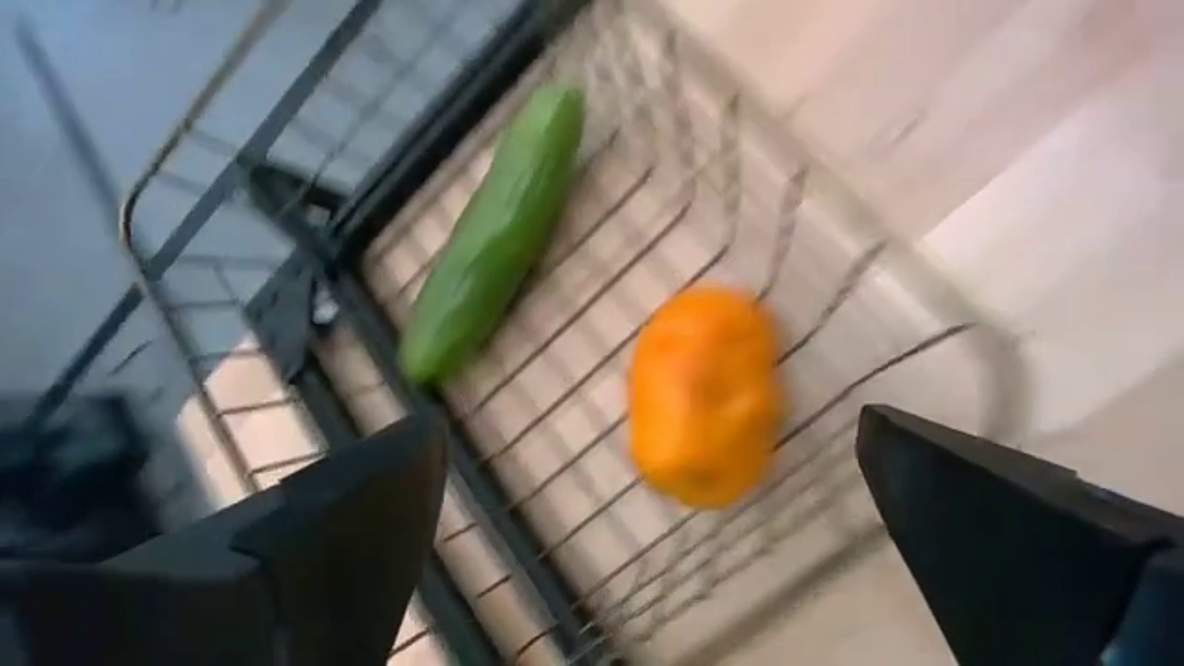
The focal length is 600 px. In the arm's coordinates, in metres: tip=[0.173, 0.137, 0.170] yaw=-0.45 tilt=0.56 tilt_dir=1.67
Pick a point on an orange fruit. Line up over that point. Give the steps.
Orange fruit: at (705, 378)
Spot straight below the gripper: (729, 426)
Gap right in the image ≈ -0.008 m
Gap up in the image ≈ 0.019 m
Image right, in the arm's axes = (cos(yaw), sin(yaw)) = (cos(-0.45), sin(-0.45)) = (0.900, -0.435)
Image up, in the arm's axes = (-sin(yaw), cos(yaw)) = (0.435, 0.900)
Move = gap right × image right + gap up × image up = -0.008 × (0.900, -0.435) + 0.019 × (0.435, 0.900) = (0.001, 0.021) m
Goal = tip + move = (0.173, 0.137) + (0.001, 0.021) = (0.174, 0.158) m
Length of the move = √(0.001² + 0.021²) = 0.021 m
Lined up before the move (within 0.02 m)? 0.021 ≥ 0.02, so no
